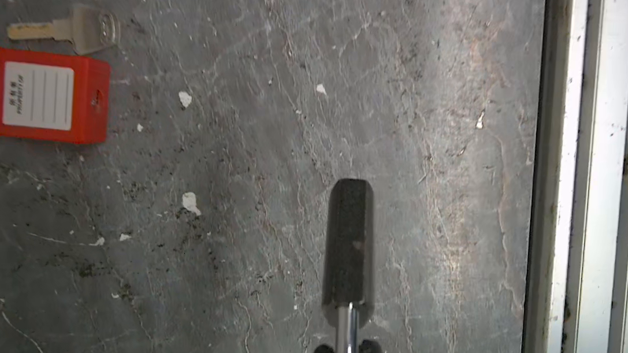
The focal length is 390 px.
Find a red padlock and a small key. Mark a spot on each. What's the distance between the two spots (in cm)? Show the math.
Red padlock: pixel (45, 90), depth ≈ 18.1 cm
Small key: pixel (88, 28), depth ≈ 19.7 cm
Difference across the image ≈ 3.3 cm
Depth difference = 19.7 - 18.1 = 1.6 cm
Distance = √(difference across the image² + depth difference²) = √(3.3² + 1.6²) = 3.7 cm
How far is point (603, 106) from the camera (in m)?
0.22
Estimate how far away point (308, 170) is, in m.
0.21
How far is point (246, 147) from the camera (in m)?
0.21
